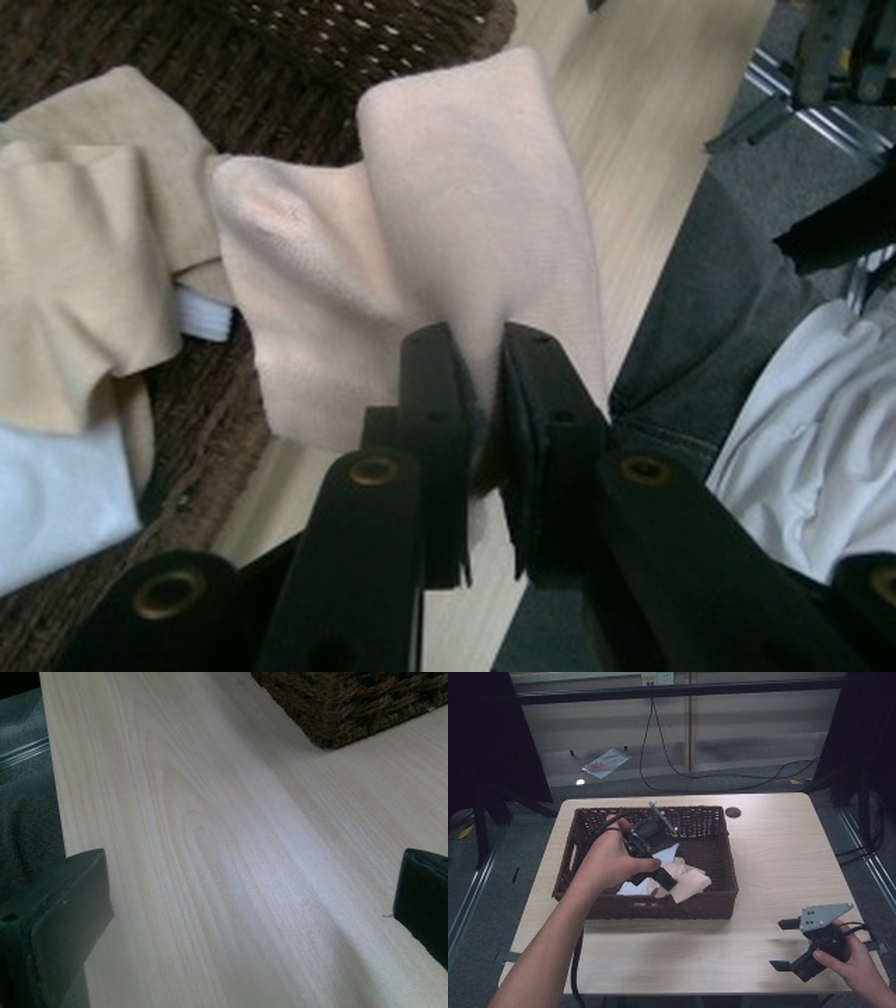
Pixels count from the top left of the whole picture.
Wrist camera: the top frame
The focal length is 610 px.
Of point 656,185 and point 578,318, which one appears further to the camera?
point 656,185

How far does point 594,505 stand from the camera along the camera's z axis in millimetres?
72

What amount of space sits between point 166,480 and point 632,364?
318 mm

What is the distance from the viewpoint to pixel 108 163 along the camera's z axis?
21.8cm

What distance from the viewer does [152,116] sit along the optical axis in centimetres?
23.4

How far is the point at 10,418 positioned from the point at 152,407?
0.168 ft

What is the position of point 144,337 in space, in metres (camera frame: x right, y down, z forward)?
(-0.109, 0.001, 0.212)

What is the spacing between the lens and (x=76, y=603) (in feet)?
0.760

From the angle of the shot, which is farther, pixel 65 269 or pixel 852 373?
pixel 852 373

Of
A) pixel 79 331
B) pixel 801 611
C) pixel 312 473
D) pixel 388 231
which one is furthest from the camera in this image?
pixel 312 473

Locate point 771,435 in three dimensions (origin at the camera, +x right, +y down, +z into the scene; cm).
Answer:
(20.8, 6.4, 40.1)

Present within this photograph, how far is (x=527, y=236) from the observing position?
0.121m

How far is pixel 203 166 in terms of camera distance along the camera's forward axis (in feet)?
0.785

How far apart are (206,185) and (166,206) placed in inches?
0.67

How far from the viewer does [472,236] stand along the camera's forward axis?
0.116 meters

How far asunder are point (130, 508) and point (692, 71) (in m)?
0.381

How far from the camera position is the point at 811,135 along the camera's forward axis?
4.188ft
